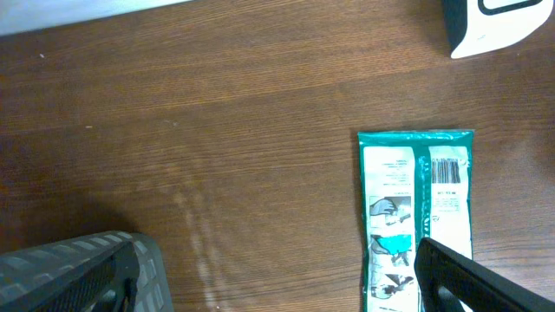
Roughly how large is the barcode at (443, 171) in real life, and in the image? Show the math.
Physical size ≈ 3.3 cm
Edge pixels: (432, 171), (458, 171)
Apparent size = 458 − 432 = 26 px
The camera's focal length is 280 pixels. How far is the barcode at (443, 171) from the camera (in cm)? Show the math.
Distance from the camera = focal length × physical size / apparent size = 280 × 3.3 / 26 = 35.5 cm
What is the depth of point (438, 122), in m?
0.366
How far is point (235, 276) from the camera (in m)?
0.377
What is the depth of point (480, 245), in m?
0.356
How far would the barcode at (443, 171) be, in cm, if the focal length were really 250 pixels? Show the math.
Distance from the camera = focal length × physical size / apparent size = 250 × 3.3 / 26 = 31.7 cm
